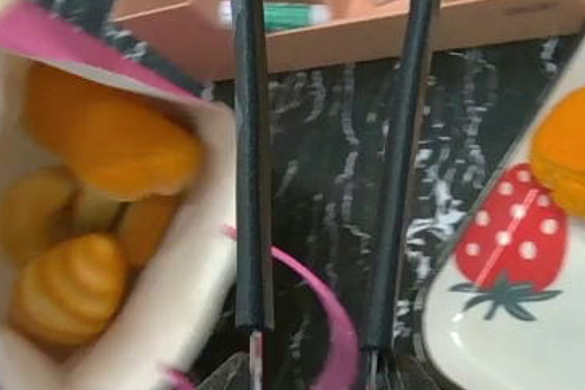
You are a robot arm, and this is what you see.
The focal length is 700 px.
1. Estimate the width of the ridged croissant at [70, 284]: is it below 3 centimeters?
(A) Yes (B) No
B
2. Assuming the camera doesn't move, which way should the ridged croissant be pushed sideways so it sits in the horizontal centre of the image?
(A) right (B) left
A
